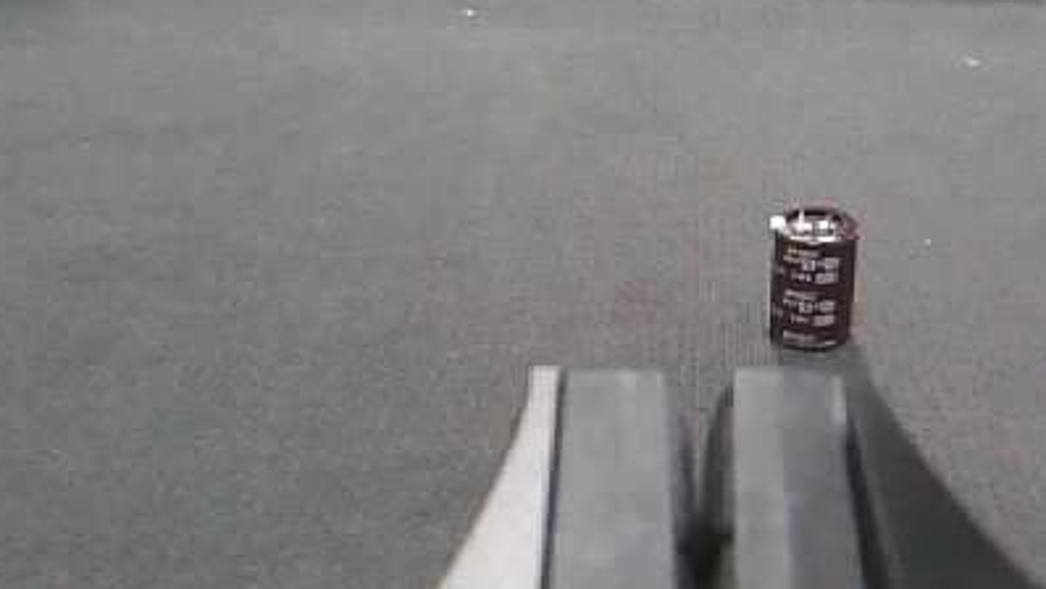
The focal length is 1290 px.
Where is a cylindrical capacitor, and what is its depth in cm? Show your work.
Position in the image: (813, 240)
Edges: (811, 348), (815, 206)
Size in pixels = √((815 − 811)² + (348 − 206)²) = 142 px
Actual size ≈ 4.9 cm
Depth = focal length × actual size ÷ size in pixels = 1290 × 4.9 ÷ 142 = 44.5 cm
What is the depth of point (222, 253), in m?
0.50
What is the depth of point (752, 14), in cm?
81.0
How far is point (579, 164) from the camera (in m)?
0.59
